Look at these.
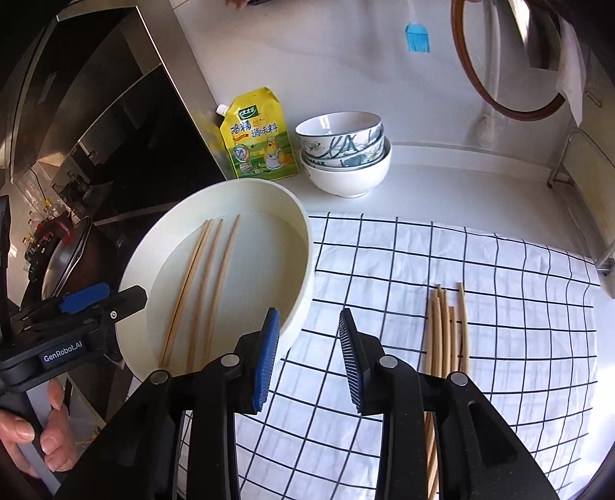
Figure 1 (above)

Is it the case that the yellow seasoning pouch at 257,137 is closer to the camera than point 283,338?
no
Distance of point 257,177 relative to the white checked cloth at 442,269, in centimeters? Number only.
35.7
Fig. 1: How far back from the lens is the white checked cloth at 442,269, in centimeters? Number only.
25.6
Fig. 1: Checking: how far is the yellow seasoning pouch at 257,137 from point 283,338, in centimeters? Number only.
35.3
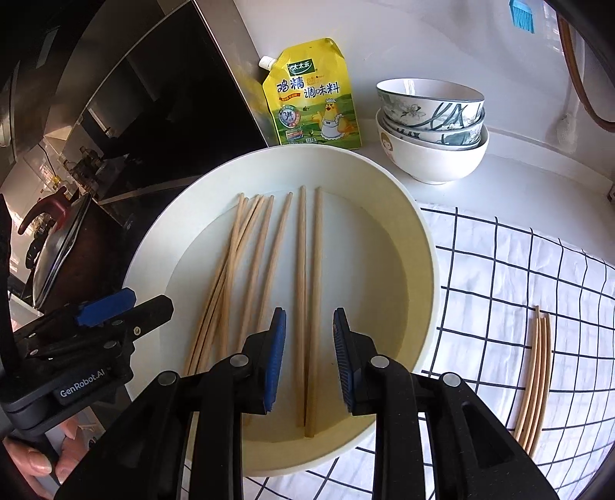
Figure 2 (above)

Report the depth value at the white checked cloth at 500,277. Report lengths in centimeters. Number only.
17.4
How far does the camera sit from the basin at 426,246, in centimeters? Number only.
13.4
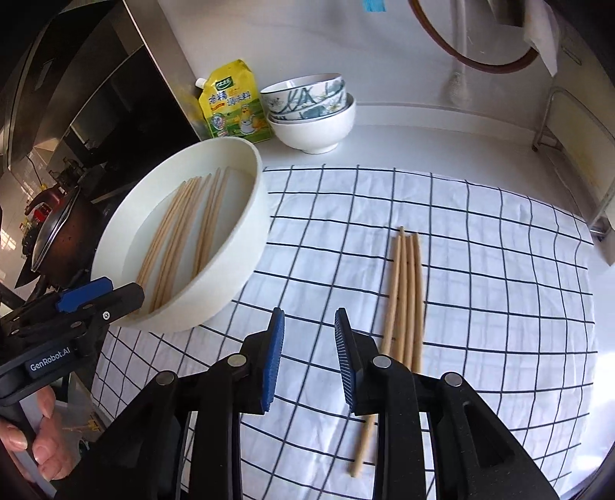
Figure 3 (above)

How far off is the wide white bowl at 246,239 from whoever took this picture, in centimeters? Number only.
20.8
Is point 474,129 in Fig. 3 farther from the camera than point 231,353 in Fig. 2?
yes
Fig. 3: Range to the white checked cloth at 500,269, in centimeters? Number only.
19.4
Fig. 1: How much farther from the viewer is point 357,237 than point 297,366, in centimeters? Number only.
6.3
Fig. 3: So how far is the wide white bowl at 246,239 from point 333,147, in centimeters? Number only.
23.3
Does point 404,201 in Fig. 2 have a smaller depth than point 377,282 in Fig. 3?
yes
